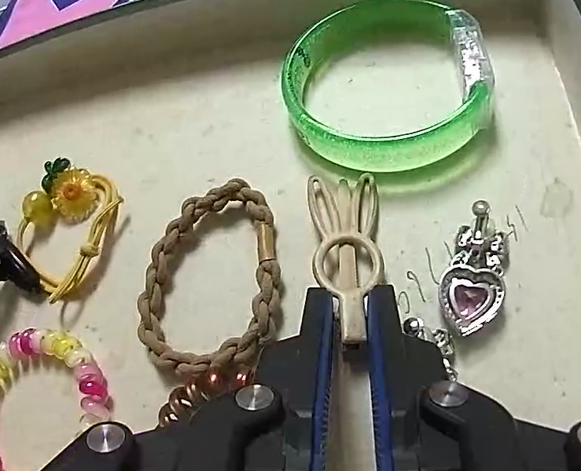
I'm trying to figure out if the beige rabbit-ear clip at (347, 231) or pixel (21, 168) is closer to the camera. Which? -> The beige rabbit-ear clip at (347, 231).
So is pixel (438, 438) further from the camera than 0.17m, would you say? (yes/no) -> No.
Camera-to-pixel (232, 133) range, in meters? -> 0.174m.
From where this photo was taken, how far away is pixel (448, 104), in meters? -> 0.155m.
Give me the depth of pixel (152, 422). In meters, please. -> 0.137m.
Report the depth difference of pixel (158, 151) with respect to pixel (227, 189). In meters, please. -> 0.029m.
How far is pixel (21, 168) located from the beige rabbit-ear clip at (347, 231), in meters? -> 0.163m.
